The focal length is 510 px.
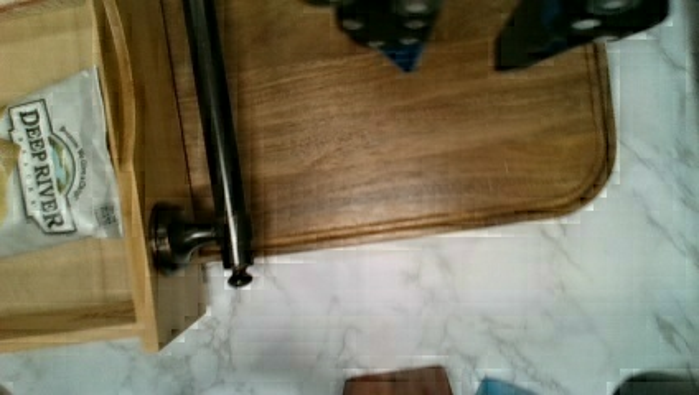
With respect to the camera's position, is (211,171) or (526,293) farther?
(526,293)

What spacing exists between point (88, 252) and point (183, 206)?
9.1 cm

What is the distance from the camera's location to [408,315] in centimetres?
42.7

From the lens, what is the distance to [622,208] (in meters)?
0.410

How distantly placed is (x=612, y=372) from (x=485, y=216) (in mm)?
166

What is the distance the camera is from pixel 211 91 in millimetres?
345

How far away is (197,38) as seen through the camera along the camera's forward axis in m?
0.345

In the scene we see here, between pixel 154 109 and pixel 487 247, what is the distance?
0.280 metres

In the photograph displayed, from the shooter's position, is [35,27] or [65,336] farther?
[35,27]

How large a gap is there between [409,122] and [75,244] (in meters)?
0.286

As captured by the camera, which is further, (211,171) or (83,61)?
(83,61)

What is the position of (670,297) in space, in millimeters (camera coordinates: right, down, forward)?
(252, 85, 410)

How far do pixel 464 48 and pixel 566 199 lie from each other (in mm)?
145

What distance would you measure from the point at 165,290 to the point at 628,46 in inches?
15.47

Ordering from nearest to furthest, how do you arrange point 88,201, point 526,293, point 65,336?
point 65,336 → point 88,201 → point 526,293

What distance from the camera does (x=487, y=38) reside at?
0.402 m

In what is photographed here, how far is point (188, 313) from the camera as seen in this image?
0.378 meters

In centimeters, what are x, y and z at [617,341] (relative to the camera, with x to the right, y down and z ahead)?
(21.2, 12.2, 41.5)

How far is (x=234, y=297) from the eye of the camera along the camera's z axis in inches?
17.12

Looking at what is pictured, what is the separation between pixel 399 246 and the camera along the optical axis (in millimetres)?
426

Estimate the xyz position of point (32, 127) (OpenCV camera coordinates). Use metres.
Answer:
(-0.243, -0.048, 0.380)

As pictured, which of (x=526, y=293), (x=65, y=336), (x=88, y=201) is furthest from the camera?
(x=526, y=293)

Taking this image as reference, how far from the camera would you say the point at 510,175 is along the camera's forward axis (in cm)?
40.5
